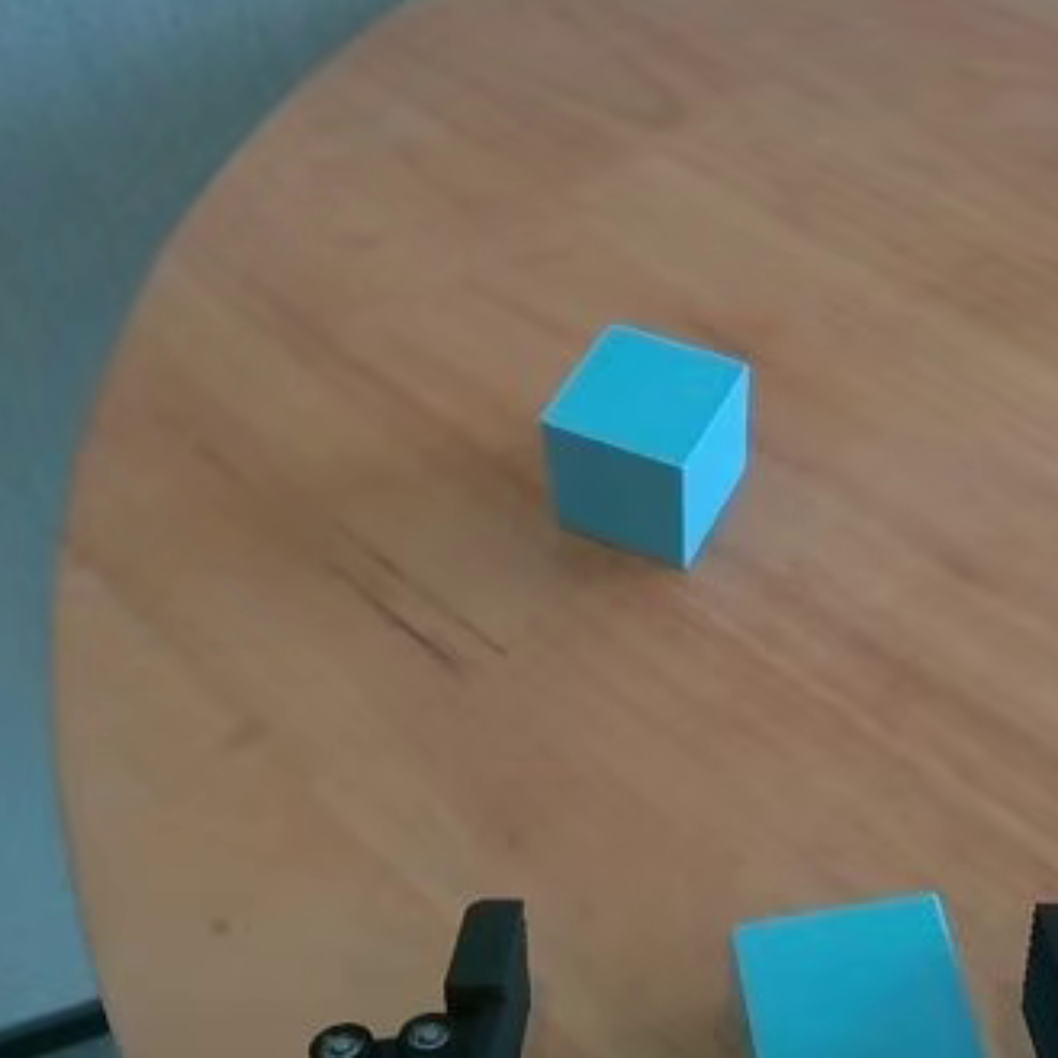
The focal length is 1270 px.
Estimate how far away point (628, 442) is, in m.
0.232
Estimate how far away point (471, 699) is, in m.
0.235
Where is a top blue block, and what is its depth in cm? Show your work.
Position in the image: (644, 397)
Edges: (574, 371), (712, 415)
Size in the image = sqrt((712 - 574)**2 + (415 - 371)**2) = 145 px
True size ~ 2.9 cm
Depth = focal length * true size / size in the image = 1270 * 2.9 / 145 = 25.4 cm
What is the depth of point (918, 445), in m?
0.273
